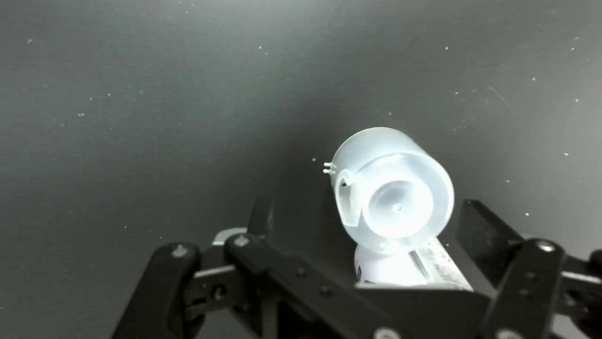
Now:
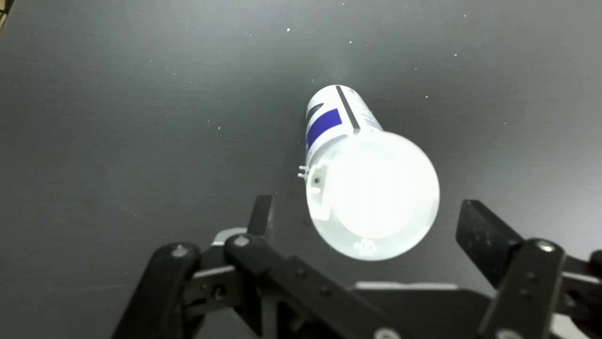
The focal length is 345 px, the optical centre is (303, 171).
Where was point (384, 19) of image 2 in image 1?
[455, 124]
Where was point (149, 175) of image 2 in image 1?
out of view
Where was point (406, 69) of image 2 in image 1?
[494, 183]
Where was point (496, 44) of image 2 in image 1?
out of view
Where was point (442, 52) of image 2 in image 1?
[546, 153]
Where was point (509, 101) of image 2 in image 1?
out of view
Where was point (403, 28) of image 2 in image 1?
[484, 131]
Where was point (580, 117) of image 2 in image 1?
out of view
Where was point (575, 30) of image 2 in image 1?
out of view
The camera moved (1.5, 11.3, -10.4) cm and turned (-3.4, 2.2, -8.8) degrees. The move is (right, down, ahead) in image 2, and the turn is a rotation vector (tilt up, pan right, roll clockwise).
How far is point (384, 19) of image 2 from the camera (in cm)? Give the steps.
Match in image 1: (455, 124)
Lens distortion: small
Without the rotation = (455, 124) rotated by (3.4, -2.2, 8.8) degrees = (447, 127)
Disparity in y = 127 − 19 = 108 px
Pixels from centre = 127 − 171 = -44 px
Depth = (focal length × move down − pixels from centre × move ahead) / disparity = (345 × 11.3 − (-44) × (-10.4)) / 108 = (3898.5 − 457.6) / 108 = 3440.9 / 108 = 31.9 cm
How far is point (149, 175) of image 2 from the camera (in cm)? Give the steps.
Match in image 1: out of view, so can't triangulate
Depth ≈ 38.8 cm
